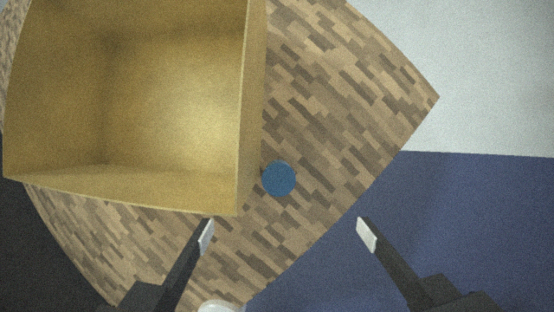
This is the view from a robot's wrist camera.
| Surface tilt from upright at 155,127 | 90° |
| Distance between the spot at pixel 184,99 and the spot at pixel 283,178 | 8.4 inches |
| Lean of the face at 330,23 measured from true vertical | 90° |
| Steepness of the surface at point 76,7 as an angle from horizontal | 90° |
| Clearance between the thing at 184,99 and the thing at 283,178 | 0.3 inches |
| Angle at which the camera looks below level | 88° |
